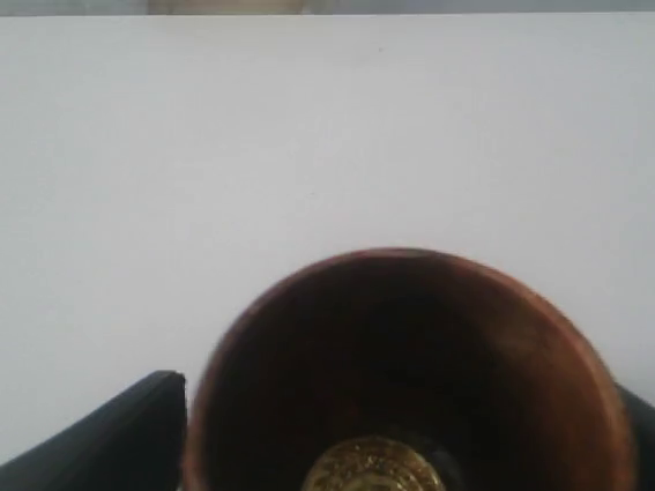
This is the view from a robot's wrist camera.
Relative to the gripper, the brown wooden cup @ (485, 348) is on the right.
